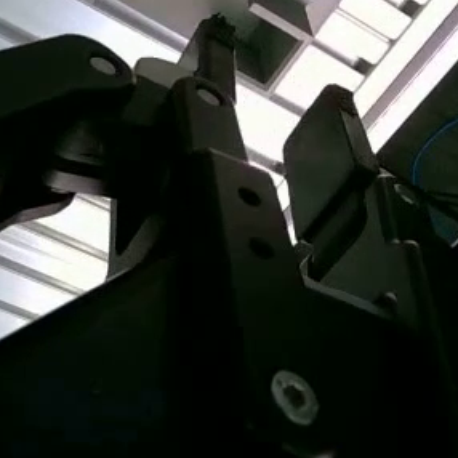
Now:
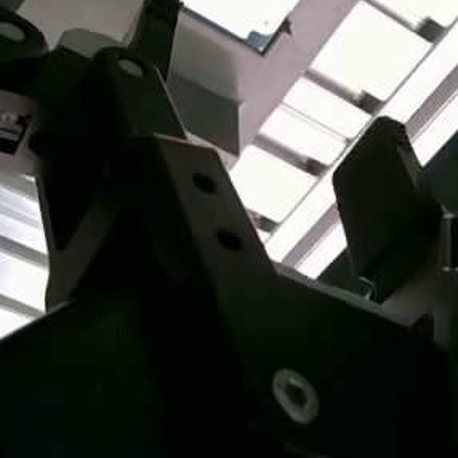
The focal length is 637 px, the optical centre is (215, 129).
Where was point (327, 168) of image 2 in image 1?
[373, 67]
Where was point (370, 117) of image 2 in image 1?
[411, 19]
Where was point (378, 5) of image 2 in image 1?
out of view
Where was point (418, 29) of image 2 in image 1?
out of view
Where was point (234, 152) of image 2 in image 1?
[309, 33]
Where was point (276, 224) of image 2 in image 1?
hidden
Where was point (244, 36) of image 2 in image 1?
out of view
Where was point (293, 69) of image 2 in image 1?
out of view
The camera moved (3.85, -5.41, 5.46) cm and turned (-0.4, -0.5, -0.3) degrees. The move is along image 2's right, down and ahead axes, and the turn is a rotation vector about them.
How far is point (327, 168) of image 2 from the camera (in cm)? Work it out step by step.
Match in image 1: (373, 67)
Lens distortion: small
Corrected for the turn = (373, 67) rotated by (0.4, 0.5, 0.3) degrees = (379, 63)
Disparity in y = 63 - 168 = -105 px
Pixels from centre = 63 - 129 = -66 px
Depth = (focal length · move down - pixels from centre · move ahead) / disparity = (637 · (-5.41) - (-66) · 5.46) / (-105) = (-3446.17 - (-360.36)) / (-105) = -3085.81 / (-105) = 29.4 cm
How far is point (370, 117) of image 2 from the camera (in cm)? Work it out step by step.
Match in image 1: (411, 19)
Lens distortion: small
Corrected for the turn = (411, 19) rotated by (0.4, 0.5, 0.3) degrees = (418, 15)
Disparity in y = 15 - 117 = -102 px
Pixels from centre = 15 - 129 = -114 px
Depth = (focal length · move down - pixels from centre · move ahead) / disparity = (637 · (-5.41) - (-114) · 5.46) / (-102) = (-3446.17 - (-622.44)) / (-102) = -2823.73 / (-102) = 27.7 cm
